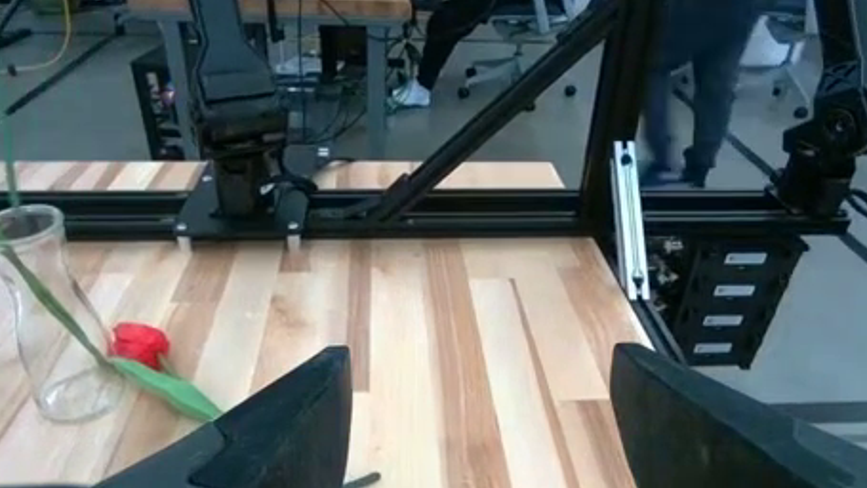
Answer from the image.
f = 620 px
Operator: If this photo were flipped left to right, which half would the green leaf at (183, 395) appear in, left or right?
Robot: Right
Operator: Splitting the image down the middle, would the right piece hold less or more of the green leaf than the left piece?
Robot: Less
